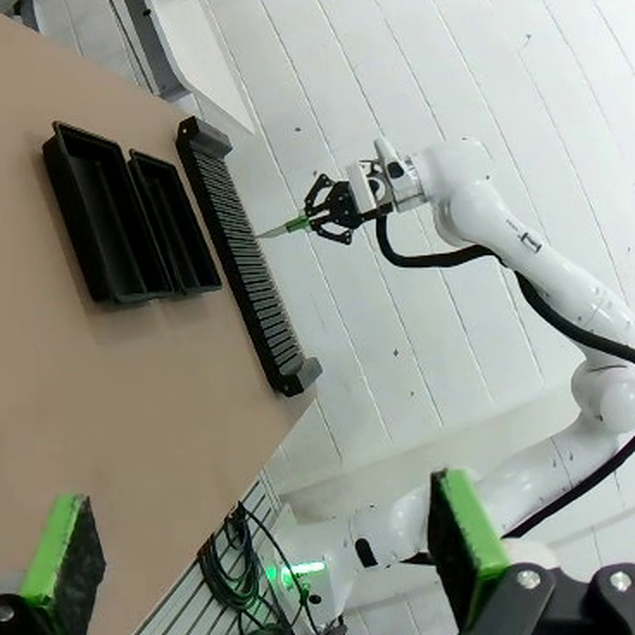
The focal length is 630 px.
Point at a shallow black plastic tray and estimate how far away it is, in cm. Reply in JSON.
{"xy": [169, 211], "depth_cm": 80.9}
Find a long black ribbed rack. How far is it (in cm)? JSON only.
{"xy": [204, 147], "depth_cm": 103.3}
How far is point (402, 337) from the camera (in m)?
2.095
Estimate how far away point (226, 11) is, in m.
2.214
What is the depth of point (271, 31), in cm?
218.3
